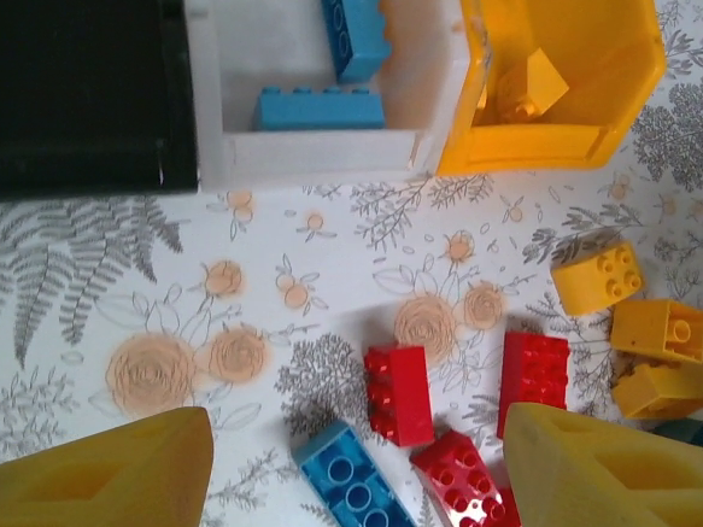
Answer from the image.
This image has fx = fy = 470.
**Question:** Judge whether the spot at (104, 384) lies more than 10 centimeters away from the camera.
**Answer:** Yes

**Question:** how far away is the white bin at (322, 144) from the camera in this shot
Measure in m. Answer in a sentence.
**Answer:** Along the camera's viewing axis, the white bin at (322, 144) is 0.221 meters out.

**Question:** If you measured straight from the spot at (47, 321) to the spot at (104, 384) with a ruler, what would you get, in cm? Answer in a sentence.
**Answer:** The spot at (104, 384) lies at a distance from the spot at (47, 321) of about 3.9 centimeters.

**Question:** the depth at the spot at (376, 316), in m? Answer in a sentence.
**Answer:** Measured from the camera, the spot at (376, 316) is 0.266 meters away.

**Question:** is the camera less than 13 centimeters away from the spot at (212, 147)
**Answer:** No

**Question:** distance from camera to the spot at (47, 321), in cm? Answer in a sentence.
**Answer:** The depth of the spot at (47, 321) is 21.7 centimeters.

